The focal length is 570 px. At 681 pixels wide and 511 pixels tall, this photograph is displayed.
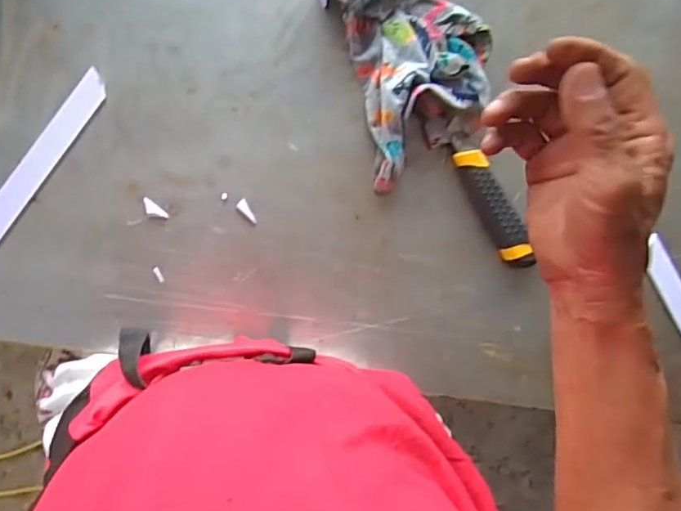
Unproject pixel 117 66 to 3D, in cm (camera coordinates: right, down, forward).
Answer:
(-21.6, -18.3, 53.4)

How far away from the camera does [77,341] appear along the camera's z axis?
545mm

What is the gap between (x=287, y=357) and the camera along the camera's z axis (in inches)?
17.50

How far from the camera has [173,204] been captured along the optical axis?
1.795ft

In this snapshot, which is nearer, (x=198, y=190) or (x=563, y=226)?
(x=563, y=226)

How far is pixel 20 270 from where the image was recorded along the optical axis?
1.723ft

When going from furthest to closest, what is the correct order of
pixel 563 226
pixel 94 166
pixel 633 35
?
pixel 633 35 > pixel 94 166 > pixel 563 226

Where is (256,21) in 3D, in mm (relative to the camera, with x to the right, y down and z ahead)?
(-85, -235, 560)

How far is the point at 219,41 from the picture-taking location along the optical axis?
0.554 meters

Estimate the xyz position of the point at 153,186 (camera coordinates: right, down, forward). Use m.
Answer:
(-0.182, -0.068, 0.543)

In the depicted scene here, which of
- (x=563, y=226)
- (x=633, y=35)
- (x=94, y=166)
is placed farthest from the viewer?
(x=633, y=35)

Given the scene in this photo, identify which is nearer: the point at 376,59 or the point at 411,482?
the point at 411,482

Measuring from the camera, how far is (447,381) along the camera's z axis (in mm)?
621

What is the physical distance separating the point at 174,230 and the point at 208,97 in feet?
0.445

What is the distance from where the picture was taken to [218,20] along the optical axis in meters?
0.554

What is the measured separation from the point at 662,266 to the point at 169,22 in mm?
573

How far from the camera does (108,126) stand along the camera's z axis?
21.02 inches

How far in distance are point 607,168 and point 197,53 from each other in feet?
1.322

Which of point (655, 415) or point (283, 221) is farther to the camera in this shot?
point (283, 221)

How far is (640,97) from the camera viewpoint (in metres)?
0.318

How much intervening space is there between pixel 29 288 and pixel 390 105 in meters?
0.390

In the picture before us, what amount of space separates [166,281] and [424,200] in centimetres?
27.4

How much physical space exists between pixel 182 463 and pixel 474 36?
492 mm
